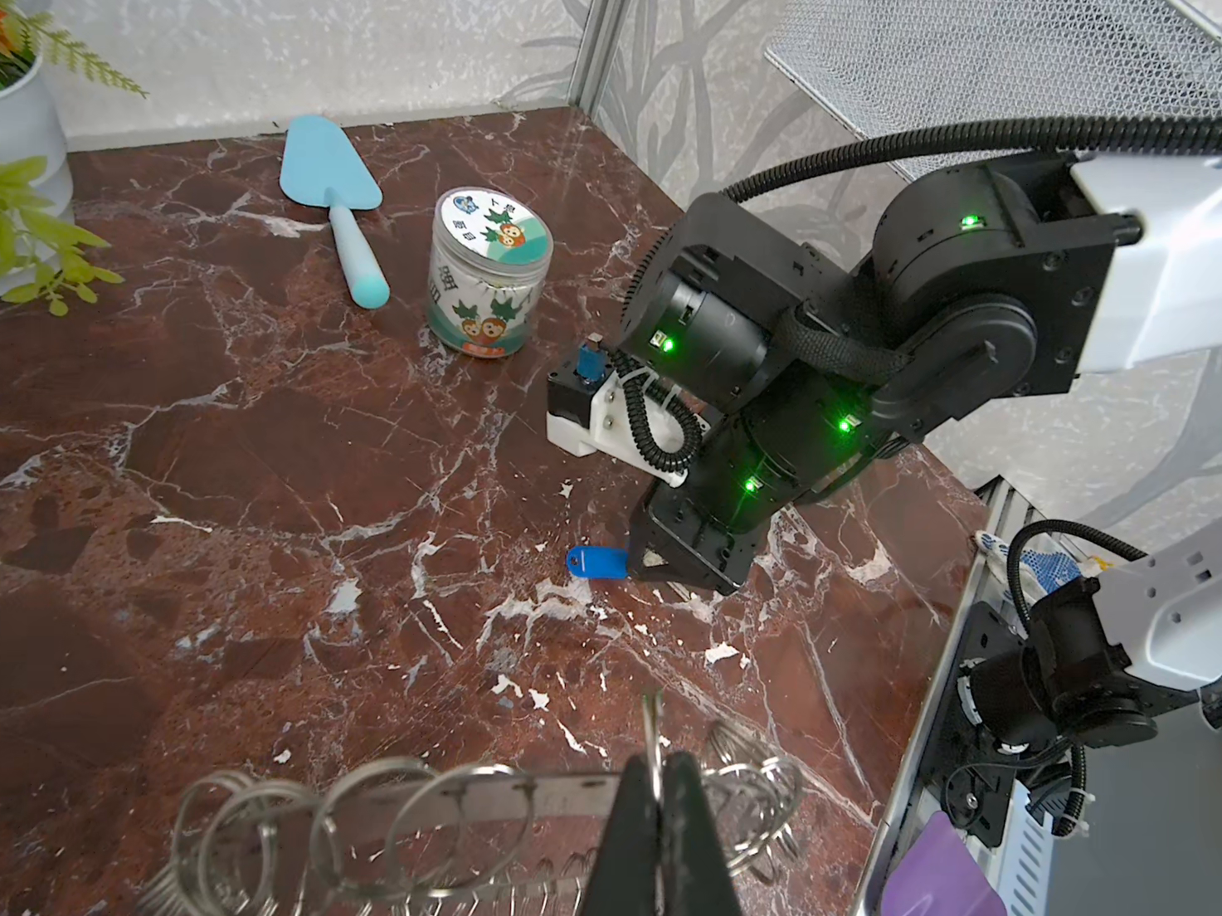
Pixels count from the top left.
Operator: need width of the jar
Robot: ~8.0 cm
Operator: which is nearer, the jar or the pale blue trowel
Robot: The jar
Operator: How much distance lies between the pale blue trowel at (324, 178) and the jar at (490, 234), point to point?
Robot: ~18.3 cm
